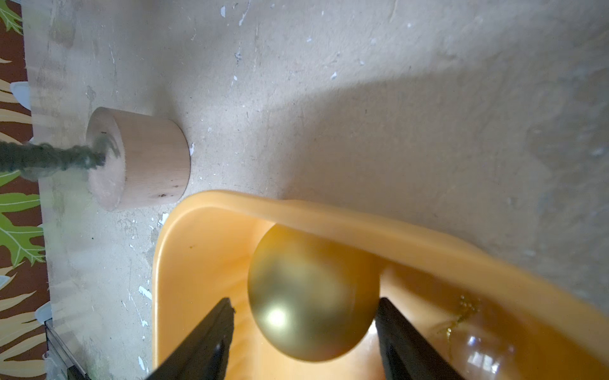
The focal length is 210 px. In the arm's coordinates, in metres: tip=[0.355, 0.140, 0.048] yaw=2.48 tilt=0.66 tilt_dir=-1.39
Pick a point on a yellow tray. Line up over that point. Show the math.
Yellow tray: pixel (197, 246)
Where the gripper would land: (304, 310)
Offset right in the image: about -0.055 m
Offset up in the image: about 0.022 m
Image right, in the arm's axes = (cos(yaw), sin(yaw)) = (cos(2.48), sin(2.48)) = (-0.789, 0.614)
Image up, in the arm's axes = (-sin(yaw), cos(yaw)) = (-0.614, -0.789)
Move = offset right * image right + offset up * image up = -0.055 * (-0.789, 0.614) + 0.022 * (-0.614, -0.789) = (0.030, -0.051) m
Target = tip + move = (0.355, 0.140) + (0.030, -0.051) = (0.385, 0.089) m
Distance to move = sqrt(0.030^2 + (-0.051)^2) = 0.059 m
Lined up to begin with (within 0.02 m)? 0.059 >= 0.02, so no
